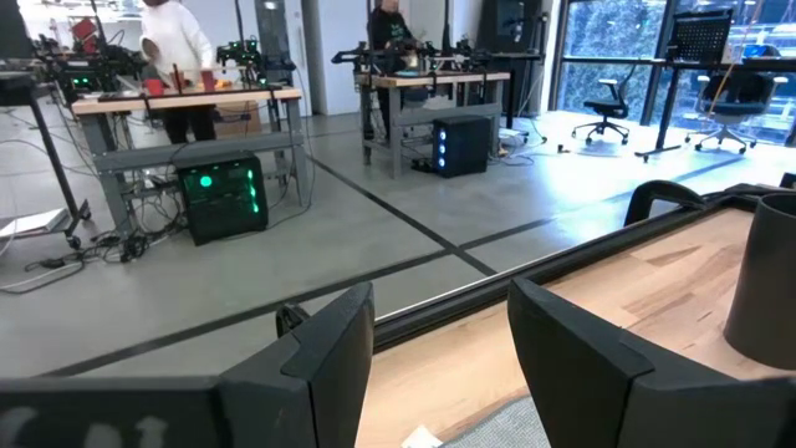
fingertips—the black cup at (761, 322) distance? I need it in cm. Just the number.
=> 37.4
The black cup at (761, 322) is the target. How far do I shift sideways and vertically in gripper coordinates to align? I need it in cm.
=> right 29.2, down 13.4
